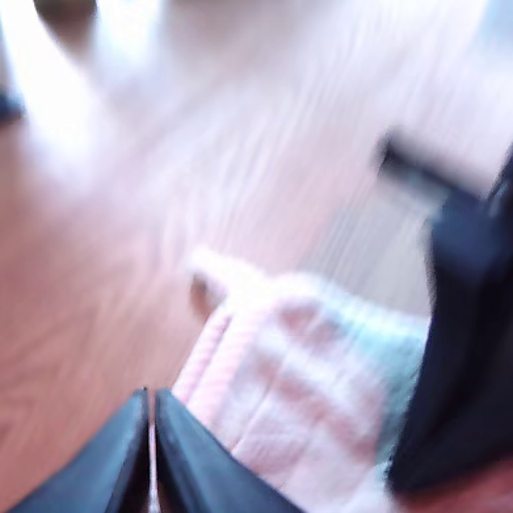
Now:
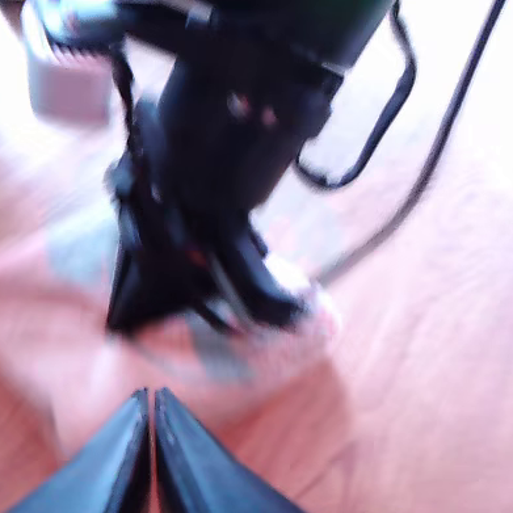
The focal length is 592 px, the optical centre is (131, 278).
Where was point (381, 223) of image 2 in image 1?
hidden
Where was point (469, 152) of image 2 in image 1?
out of view
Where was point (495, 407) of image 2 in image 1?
out of view
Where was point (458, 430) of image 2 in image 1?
out of view
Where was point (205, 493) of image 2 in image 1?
on the gripper
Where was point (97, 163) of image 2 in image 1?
[156, 180]
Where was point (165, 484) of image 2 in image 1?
on the gripper
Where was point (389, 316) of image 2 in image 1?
out of view
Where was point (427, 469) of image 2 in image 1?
out of view
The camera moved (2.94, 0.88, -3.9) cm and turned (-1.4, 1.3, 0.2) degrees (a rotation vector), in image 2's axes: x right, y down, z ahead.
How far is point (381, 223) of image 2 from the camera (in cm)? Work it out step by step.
In image 1: hidden, so can't triangulate
Depth: about 34.5 cm
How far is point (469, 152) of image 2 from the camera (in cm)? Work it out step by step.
In image 1: out of view, so can't triangulate
Depth: about 38.2 cm
